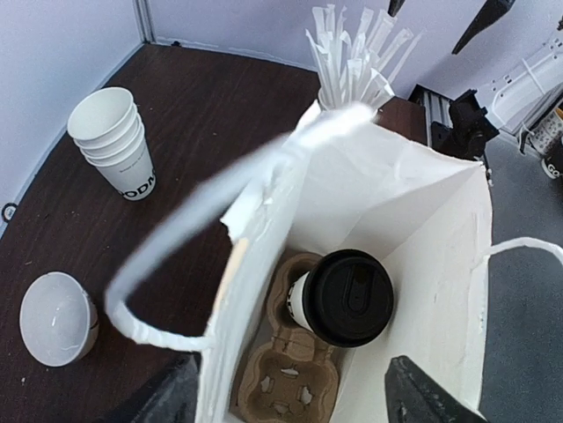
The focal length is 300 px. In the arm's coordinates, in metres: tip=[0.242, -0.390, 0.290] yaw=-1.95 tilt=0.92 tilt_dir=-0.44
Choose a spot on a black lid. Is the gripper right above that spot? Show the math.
Black lid: at (347, 290)
Spot straight below the gripper: (273, 369)
Gap right in the picture: about 0.057 m
Gap up in the picture: about 0.067 m
Picture right, in the arm's axes = (cos(yaw), sin(yaw)) = (cos(-1.95), sin(-1.95)) = (-0.370, -0.929)
Picture up, in the arm's axes = (-sin(yaw), cos(yaw)) = (0.929, -0.370)
Move = gap right * picture right + gap up * picture up = 0.057 * (-0.370, -0.929) + 0.067 * (0.929, -0.370) = (0.041, -0.078) m
Target = tip + move = (0.242, -0.390) + (0.041, -0.078) = (0.283, -0.468) m
Distance to move = sqrt(0.041^2 + (-0.078)^2) = 0.088 m
Lined up (within 0.02 m)? 0.088 >= 0.02, so no
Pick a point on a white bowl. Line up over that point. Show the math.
White bowl: at (57, 312)
Spot straight below the gripper: (273, 369)
Gap right in the picture: about -0.299 m
Gap up in the picture: about 0.034 m
Picture right, in the arm's axes = (cos(yaw), sin(yaw)) = (cos(-1.95), sin(-1.95)) = (-0.370, -0.929)
Picture up, in the arm's axes = (-sin(yaw), cos(yaw)) = (0.929, -0.370)
Move = gap right * picture right + gap up * picture up = -0.299 * (-0.370, -0.929) + 0.034 * (0.929, -0.370) = (0.142, 0.265) m
Target = tip + move = (0.242, -0.390) + (0.142, 0.265) = (0.384, -0.125) m
Distance to move = sqrt(0.142^2 + 0.265^2) = 0.301 m
Lined up to begin with (within 0.02 m)? 0.301 >= 0.02, so no
